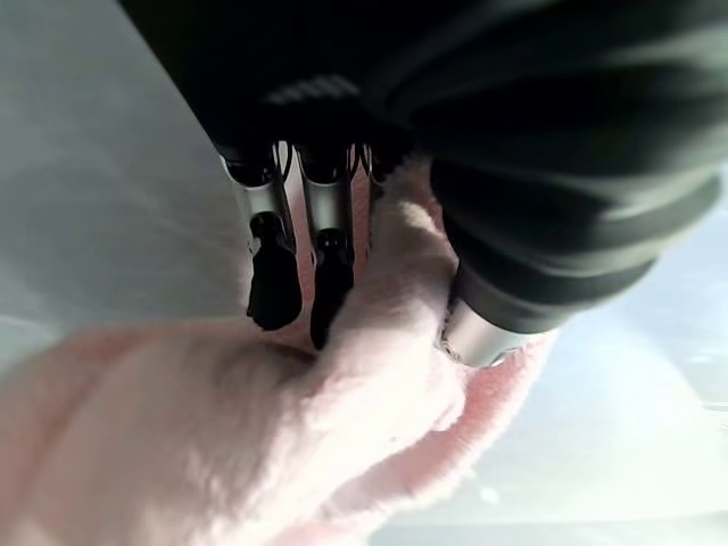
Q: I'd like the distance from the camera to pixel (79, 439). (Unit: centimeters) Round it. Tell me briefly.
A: The depth of pixel (79, 439) is 10 centimeters.
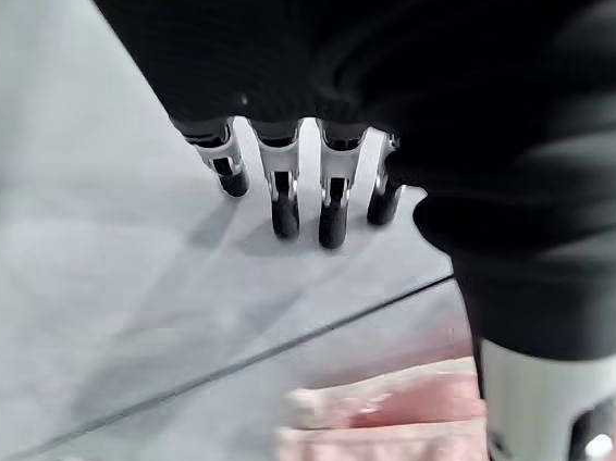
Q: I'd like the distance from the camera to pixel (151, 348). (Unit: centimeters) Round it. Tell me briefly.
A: The depth of pixel (151, 348) is 27 centimeters.
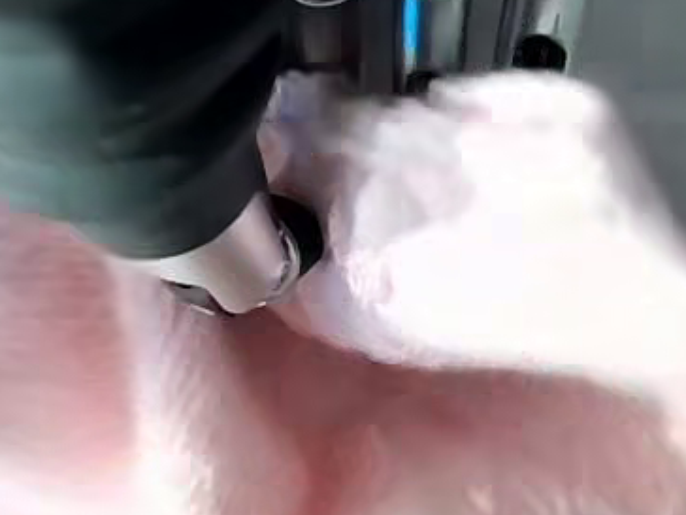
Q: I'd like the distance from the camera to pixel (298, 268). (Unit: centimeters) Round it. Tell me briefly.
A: The depth of pixel (298, 268) is 11 centimeters.
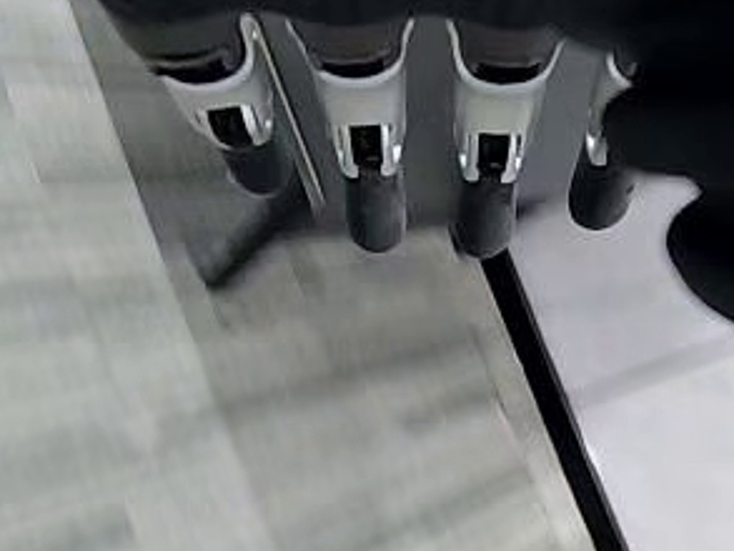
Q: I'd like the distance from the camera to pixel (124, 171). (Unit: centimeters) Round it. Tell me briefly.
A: The depth of pixel (124, 171) is 78 centimeters.
